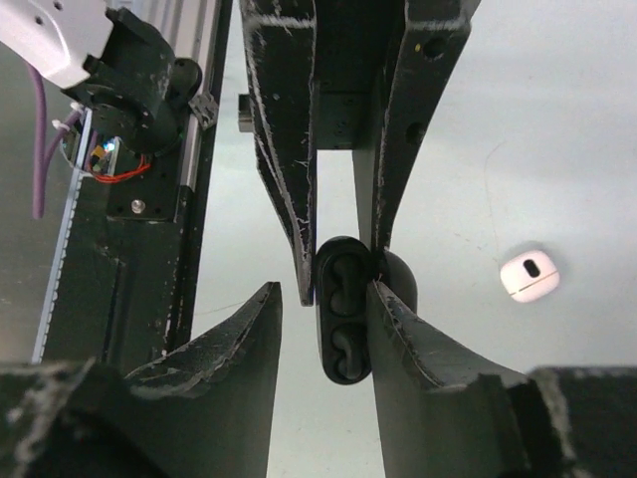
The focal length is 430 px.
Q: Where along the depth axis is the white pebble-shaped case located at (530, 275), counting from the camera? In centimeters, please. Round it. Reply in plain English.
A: The white pebble-shaped case located at (530, 275) appears at a camera distance of 41 cm.
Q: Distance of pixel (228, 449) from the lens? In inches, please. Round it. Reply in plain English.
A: The distance between the lens and pixel (228, 449) is 3 in.
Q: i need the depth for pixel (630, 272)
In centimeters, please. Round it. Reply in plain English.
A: Pixel (630, 272) has a depth from the camera of 44 cm.
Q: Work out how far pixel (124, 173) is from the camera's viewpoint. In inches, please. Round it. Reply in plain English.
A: The z-distance from the camera to pixel (124, 173) is 18 in.
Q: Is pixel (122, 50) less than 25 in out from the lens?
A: Yes.
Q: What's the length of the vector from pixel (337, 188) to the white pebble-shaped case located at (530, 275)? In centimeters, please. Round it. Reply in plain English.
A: The Euclidean distance from pixel (337, 188) to the white pebble-shaped case located at (530, 275) measures 21 cm.
